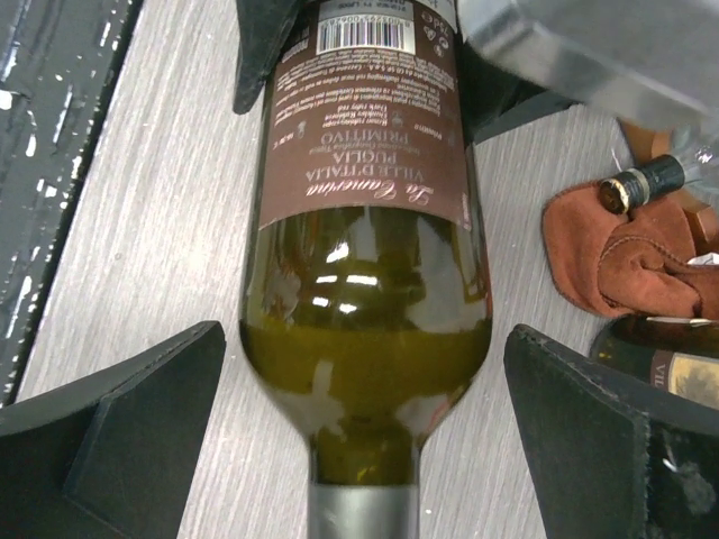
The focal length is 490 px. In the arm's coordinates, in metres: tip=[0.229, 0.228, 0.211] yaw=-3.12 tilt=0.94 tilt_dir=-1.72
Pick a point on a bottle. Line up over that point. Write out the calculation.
Bottle: pixel (366, 298)
Where the gripper would land: (359, 334)
Error right in the image ≈ -0.006 m
Error up in the image ≈ 0.011 m
Image right, in the arm's axes = (cos(yaw), sin(yaw)) = (cos(-3.12), sin(-3.12)) = (-1.000, -0.022)
Image up, in the arm's axes = (-sin(yaw), cos(yaw)) = (0.022, -1.000)
Move = error right × image right + error up × image up = -0.006 × (-1.000, -0.022) + 0.011 × (0.022, -1.000) = (0.006, -0.011) m
Target = tip + move = (0.229, 0.228) + (0.006, -0.011) = (0.235, 0.217) m
Length of the move = √(0.006² + (-0.011)²) = 0.013 m
Lined up to begin with (within 0.02 m)? 0.013 < 0.02, so yes
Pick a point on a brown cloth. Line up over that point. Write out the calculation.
Brown cloth: pixel (618, 255)
Where the gripper would land: (359, 334)
Error right in the image ≈ 0.224 m
Error up in the image ≈ 0.040 m
Image right, in the arm's axes = (cos(yaw), sin(yaw)) = (cos(-3.12), sin(-3.12)) = (-1.000, -0.022)
Image up, in the arm's axes = (-sin(yaw), cos(yaw)) = (0.022, -1.000)
Move = error right × image right + error up × image up = 0.224 × (-1.000, -0.022) + 0.040 × (0.022, -1.000) = (-0.223, -0.045) m
Target = tip + move = (0.229, 0.228) + (-0.223, -0.045) = (0.006, 0.183) m
Length of the move = √((-0.223)² + (-0.045)²) = 0.227 m
Lined up to begin with (within 0.02 m)? 0.227 ≥ 0.02, so no
